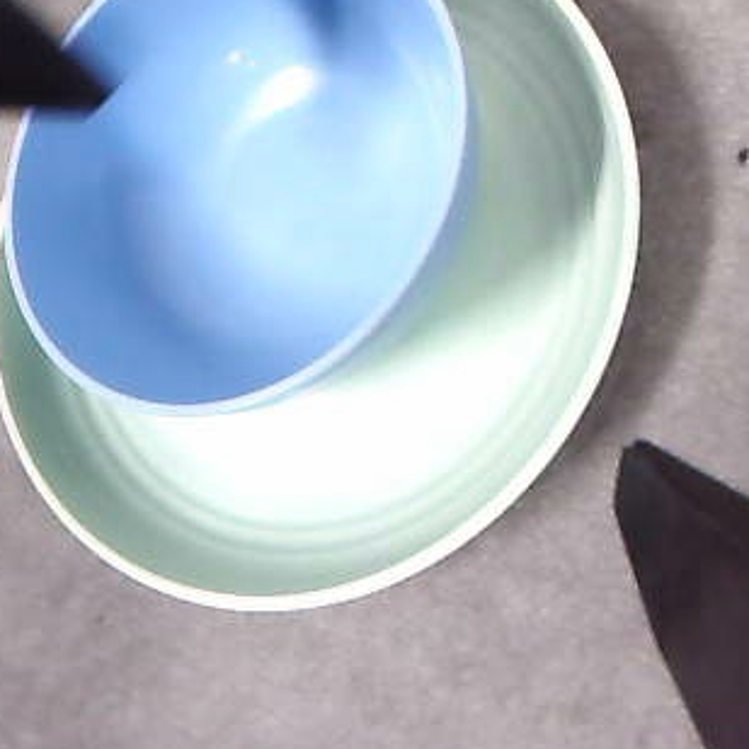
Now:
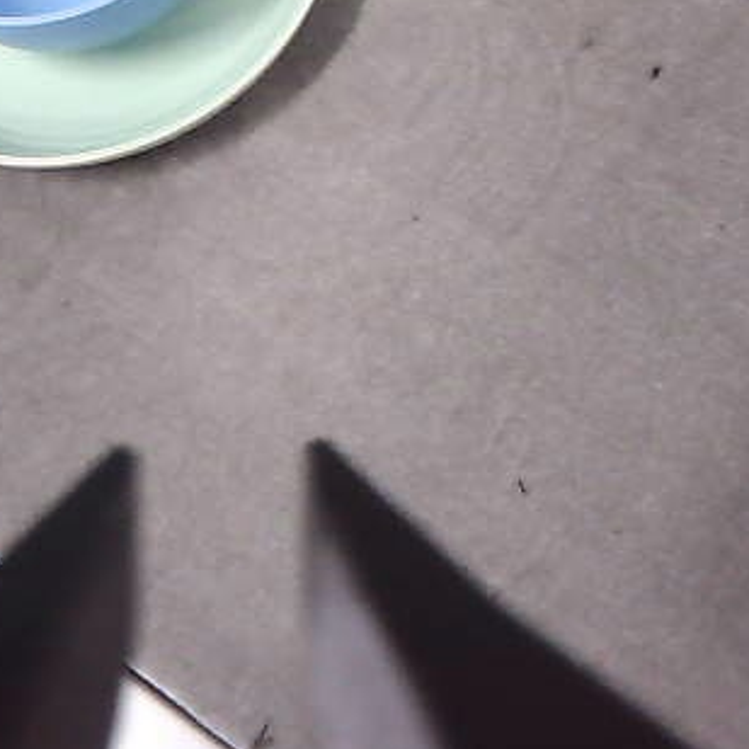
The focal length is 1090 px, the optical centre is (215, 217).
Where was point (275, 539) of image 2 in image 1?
out of view
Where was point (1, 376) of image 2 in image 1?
[47, 723]
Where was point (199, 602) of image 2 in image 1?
out of view
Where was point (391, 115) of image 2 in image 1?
hidden
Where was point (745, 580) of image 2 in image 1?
out of view
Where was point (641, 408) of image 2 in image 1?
out of view
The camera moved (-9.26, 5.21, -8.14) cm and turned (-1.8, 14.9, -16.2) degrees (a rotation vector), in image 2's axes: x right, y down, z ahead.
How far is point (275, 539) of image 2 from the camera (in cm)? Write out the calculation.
Match in image 1: out of view, so can't triangulate
Depth by eye ≈ 33.9 cm
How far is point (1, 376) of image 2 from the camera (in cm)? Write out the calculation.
Match in image 1: (47, 723)
Lens distortion: small
With the camera's turn undone = (47, 723) rotated by (1.8, -14.9, 16.2) degrees = (-401, 614)
Shift in x = -401 - 1 = -402 px
Pixels from centre = -401 - 215 = -616 px
Depth = (focal length * move right - pixels from centre * move ahead) / shift = (1090 * (-9.26) - (-616) * (-8.14)) / (-402) = (-10093.4 - 5014.24) / (-402) = -15107.64 / (-402) = 37.6 cm
